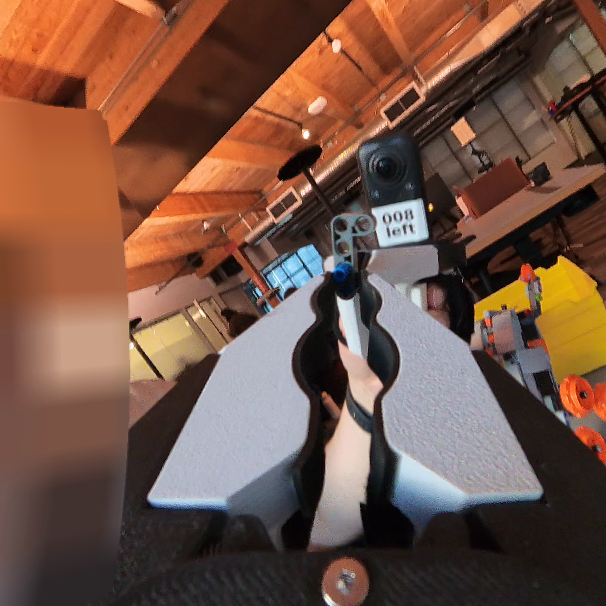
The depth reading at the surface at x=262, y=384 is 0.09 m.
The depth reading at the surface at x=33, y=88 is 3.27 m.
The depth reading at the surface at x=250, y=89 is 2.92 m.
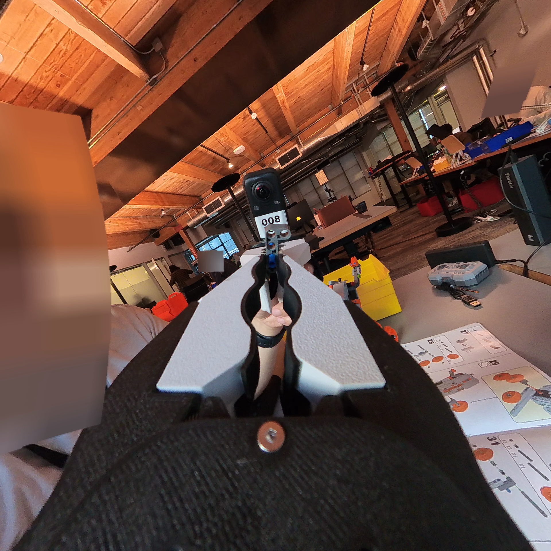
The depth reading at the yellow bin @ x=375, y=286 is 0.51 m.
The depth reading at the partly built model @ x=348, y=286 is 0.44 m.
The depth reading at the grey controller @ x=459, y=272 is 0.48 m.
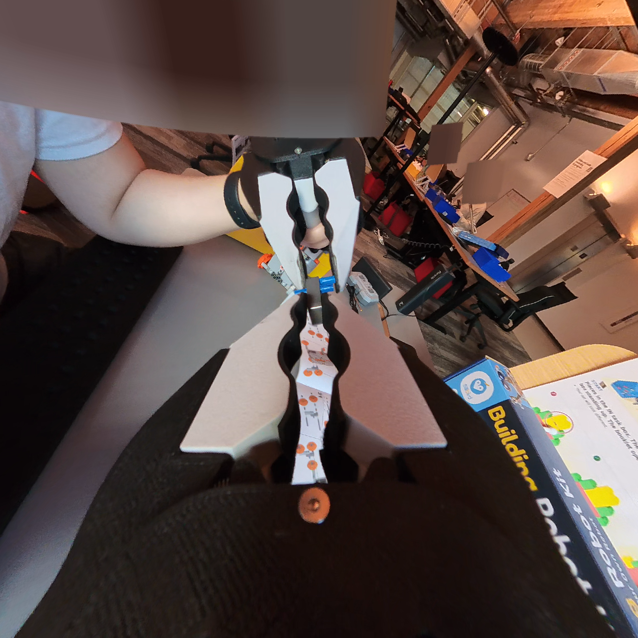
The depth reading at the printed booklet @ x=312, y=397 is 0.44 m.
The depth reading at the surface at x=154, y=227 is 0.35 m.
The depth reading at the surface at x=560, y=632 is 0.04 m.
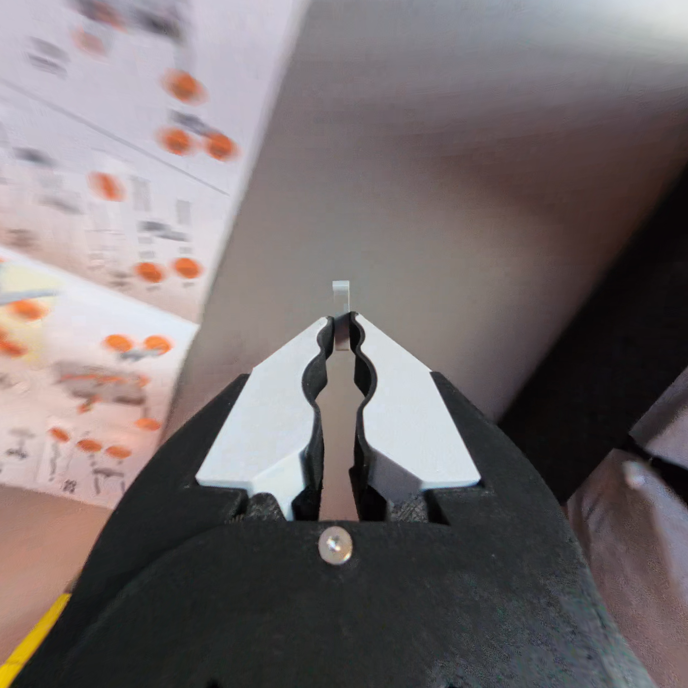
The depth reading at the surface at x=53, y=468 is 0.22 m.
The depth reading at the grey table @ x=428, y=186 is 0.17 m.
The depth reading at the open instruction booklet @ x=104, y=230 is 0.16 m.
